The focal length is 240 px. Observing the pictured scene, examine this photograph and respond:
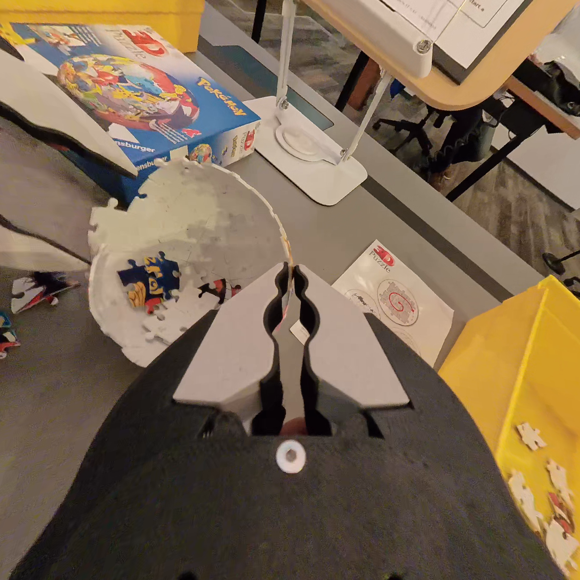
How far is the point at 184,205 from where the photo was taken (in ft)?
0.578

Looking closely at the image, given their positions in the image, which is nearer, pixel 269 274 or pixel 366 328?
pixel 366 328

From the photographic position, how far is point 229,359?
7.5 cm

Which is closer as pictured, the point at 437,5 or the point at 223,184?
the point at 223,184

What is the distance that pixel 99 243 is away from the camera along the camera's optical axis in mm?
150

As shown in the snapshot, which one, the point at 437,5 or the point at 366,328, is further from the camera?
the point at 437,5

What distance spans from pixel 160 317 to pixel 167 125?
0.643 ft

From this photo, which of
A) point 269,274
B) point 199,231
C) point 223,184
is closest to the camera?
point 269,274

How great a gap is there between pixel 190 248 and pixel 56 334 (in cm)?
10.9

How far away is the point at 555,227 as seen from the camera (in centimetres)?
293.9

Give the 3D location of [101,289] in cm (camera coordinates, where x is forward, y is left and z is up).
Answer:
(14.4, 11.1, 0.0)

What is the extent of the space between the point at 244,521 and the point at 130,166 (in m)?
0.172

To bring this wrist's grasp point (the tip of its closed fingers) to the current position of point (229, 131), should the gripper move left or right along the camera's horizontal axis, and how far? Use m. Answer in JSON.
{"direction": "left", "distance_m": 0.069}

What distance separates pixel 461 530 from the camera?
4.1 centimetres

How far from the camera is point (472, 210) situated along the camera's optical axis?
2.282 meters

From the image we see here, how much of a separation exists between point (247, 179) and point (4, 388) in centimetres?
29.2

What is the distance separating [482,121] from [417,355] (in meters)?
2.548

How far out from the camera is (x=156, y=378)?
69 millimetres

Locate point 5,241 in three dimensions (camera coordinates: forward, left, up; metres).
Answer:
(0.108, 0.126, 0.022)

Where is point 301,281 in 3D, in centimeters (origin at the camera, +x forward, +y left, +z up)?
(11.9, -0.5, 0.4)

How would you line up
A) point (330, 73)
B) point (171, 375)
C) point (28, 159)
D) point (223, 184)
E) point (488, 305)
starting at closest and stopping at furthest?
point (171, 375)
point (223, 184)
point (28, 159)
point (488, 305)
point (330, 73)

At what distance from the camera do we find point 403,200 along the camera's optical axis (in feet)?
1.456

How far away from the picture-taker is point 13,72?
4.15 inches

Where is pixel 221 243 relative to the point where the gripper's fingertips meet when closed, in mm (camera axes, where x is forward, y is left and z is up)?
(39, 55, 21)

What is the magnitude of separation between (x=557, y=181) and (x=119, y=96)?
500.7cm

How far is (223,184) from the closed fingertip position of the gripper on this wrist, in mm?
73

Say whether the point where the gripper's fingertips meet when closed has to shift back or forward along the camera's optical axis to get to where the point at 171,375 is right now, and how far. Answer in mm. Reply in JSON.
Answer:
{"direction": "back", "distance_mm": 83}
